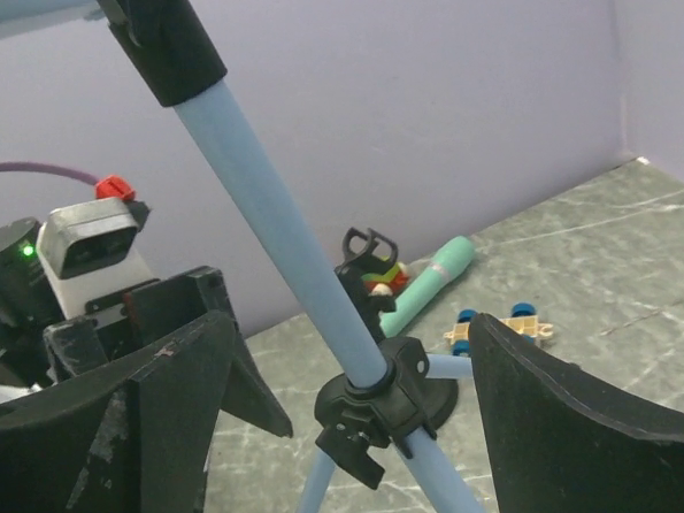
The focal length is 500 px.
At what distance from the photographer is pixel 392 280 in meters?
0.709

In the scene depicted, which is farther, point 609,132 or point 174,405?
point 609,132

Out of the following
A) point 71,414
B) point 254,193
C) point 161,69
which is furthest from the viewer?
point 254,193

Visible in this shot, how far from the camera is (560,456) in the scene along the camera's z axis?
0.249ft

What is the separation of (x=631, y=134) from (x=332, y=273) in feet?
2.393

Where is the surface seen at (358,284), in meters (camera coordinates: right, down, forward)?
(0.016, 0.027, 0.476)

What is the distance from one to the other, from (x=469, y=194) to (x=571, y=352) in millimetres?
330

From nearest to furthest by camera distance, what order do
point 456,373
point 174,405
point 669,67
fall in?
point 174,405 → point 456,373 → point 669,67

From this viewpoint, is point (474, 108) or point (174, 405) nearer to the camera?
point (174, 405)

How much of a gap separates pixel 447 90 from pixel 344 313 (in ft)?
1.854

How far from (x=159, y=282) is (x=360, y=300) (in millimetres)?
204

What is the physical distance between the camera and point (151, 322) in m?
0.322

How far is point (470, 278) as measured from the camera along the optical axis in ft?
2.227

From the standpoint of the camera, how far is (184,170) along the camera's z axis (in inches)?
27.62

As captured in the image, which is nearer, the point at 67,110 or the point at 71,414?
the point at 71,414

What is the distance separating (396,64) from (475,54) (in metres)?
0.111

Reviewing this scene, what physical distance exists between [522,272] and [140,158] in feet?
1.744

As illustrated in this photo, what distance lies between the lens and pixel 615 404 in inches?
3.01

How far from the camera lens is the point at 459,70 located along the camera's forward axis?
68.0cm

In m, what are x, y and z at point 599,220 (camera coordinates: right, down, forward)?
(0.349, -0.049, 0.656)

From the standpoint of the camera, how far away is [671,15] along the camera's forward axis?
564mm

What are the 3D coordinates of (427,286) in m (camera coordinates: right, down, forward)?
(0.114, 0.040, 0.658)

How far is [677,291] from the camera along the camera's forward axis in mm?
512
